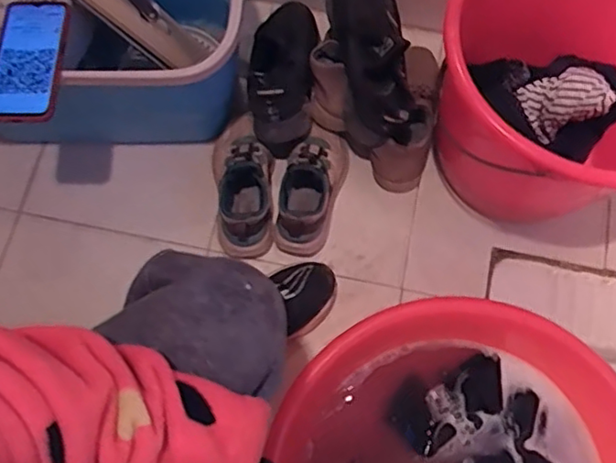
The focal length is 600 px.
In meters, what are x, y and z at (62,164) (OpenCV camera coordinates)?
(-0.403, -0.110, 0.999)

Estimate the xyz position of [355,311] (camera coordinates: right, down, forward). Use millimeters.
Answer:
(73, 121, 924)

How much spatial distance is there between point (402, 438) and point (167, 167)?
1.791ft

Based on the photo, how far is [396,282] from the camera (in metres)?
0.940

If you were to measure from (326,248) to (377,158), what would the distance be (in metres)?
0.162

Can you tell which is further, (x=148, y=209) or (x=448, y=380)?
(x=148, y=209)

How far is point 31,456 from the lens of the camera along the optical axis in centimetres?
30.8

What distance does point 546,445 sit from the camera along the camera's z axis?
31.94 inches

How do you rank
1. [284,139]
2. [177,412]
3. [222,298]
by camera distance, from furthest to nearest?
[284,139], [222,298], [177,412]

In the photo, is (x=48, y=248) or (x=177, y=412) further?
(x=48, y=248)

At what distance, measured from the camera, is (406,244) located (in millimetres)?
954

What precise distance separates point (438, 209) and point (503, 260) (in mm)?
134

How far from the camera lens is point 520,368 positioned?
0.840 meters

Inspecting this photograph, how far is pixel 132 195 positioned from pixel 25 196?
18.9cm

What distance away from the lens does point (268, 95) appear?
2.838ft

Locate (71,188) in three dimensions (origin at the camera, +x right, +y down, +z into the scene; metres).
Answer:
(-0.388, -0.071, 1.000)

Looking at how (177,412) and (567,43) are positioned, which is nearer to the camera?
(177,412)

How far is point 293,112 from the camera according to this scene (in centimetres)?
89.9

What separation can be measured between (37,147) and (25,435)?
2.648ft

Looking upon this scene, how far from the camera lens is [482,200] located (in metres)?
0.895

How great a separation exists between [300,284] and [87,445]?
1.800 feet

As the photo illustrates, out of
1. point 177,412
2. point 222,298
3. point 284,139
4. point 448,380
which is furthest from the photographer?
point 284,139

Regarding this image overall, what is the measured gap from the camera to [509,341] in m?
0.826
